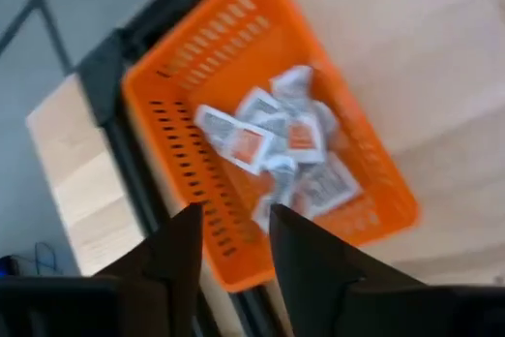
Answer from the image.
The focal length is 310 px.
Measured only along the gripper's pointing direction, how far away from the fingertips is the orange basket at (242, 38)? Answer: Around 12.9 centimeters forward.
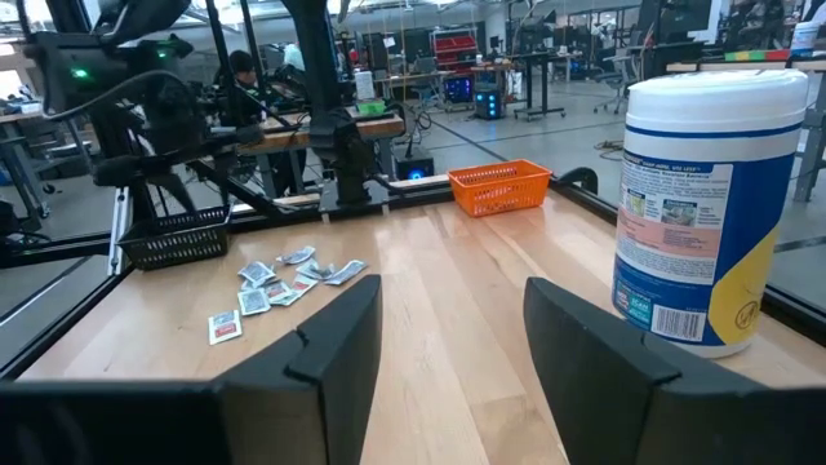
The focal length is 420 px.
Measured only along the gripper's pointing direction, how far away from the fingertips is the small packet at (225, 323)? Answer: Around 29.7 centimeters forward.
